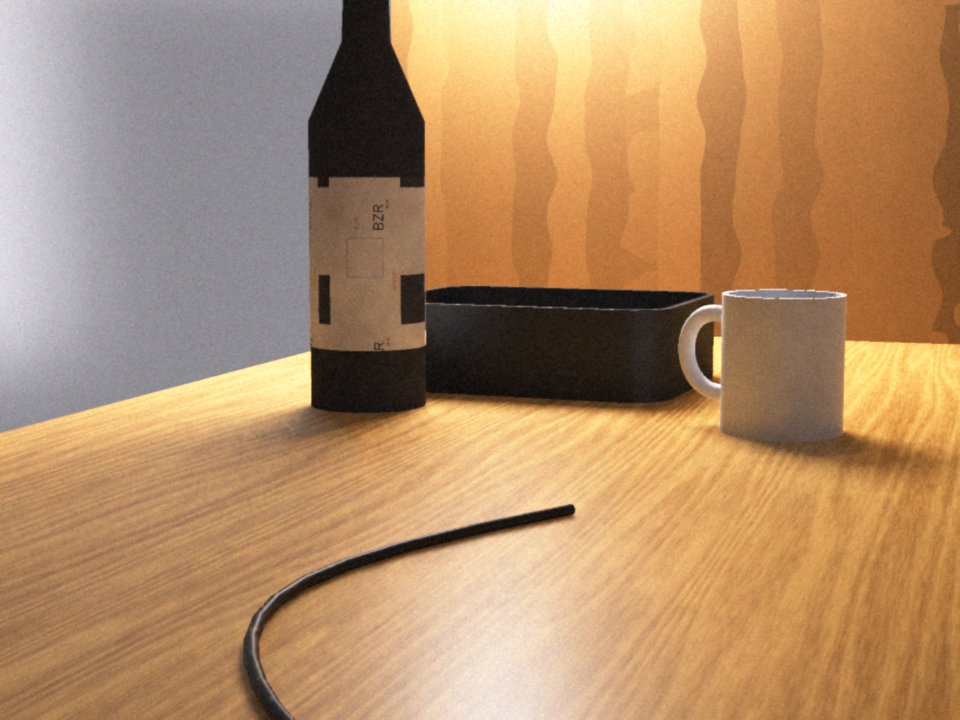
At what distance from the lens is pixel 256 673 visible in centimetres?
49.4

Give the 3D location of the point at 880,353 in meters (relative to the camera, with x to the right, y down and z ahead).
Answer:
(0.340, -0.006, 1.396)

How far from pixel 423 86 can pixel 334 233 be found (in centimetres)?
57.9

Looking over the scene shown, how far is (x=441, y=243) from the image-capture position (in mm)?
1605

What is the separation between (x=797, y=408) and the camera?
943 millimetres

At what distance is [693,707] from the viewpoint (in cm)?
47.9

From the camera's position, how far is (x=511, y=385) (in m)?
1.126

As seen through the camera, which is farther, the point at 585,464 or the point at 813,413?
the point at 813,413

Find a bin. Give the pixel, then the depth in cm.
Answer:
(562, 342), 111.0 cm

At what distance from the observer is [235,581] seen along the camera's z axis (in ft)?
2.047

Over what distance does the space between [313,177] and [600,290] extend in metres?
0.308

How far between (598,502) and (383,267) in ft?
1.057

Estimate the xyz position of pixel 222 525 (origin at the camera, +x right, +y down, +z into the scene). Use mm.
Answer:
(-113, 73, 722)

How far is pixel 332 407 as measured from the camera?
1.059 meters

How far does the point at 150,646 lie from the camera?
21.22 inches

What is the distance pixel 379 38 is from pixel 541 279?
21.91 inches

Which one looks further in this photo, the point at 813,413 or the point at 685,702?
the point at 813,413
